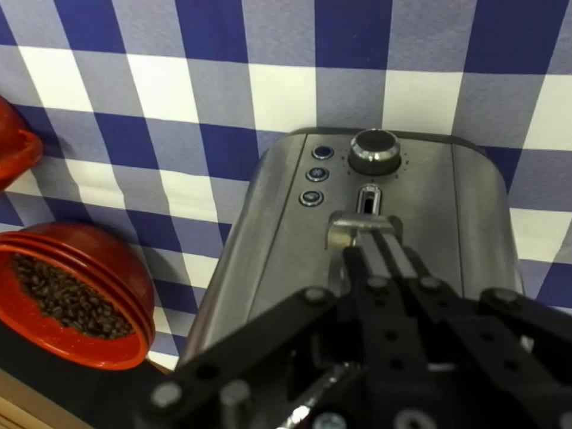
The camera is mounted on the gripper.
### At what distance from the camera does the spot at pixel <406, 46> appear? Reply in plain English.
The spot at pixel <406, 46> lies at roughly 22.9 cm from the camera.

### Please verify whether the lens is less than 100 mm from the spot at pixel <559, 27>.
Nope

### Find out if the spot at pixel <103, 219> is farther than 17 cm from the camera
Yep

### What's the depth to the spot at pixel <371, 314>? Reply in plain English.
The depth of the spot at pixel <371, 314> is 10.9 cm.

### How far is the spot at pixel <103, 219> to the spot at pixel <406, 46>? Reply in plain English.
The estimated distance from the spot at pixel <406, 46> to the spot at pixel <103, 219> is 28.9 cm.

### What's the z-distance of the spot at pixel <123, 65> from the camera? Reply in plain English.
In this image, the depth of the spot at pixel <123, 65> is roughly 28.4 cm.

